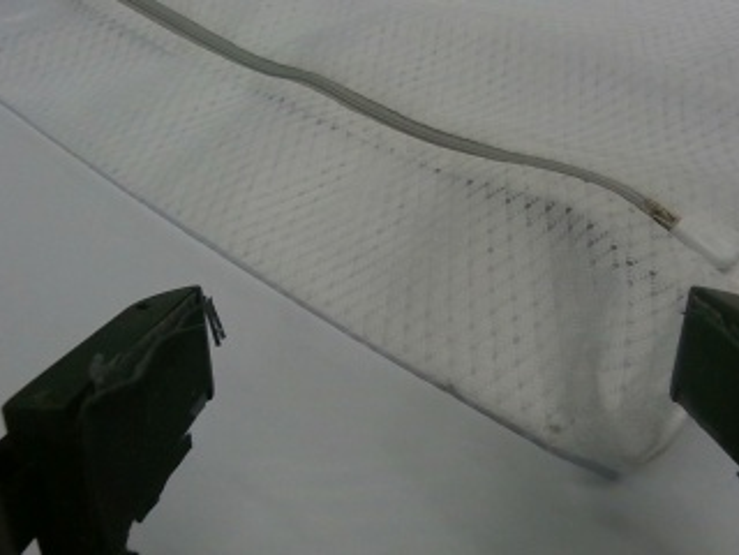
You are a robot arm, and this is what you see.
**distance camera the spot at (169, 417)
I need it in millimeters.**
78

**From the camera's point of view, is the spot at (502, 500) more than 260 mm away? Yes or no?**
No.

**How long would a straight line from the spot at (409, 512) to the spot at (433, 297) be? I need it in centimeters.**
6.8

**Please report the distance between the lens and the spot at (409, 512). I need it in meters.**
0.136

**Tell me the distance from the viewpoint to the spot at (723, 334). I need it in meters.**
0.074

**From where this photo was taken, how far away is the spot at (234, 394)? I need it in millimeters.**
161

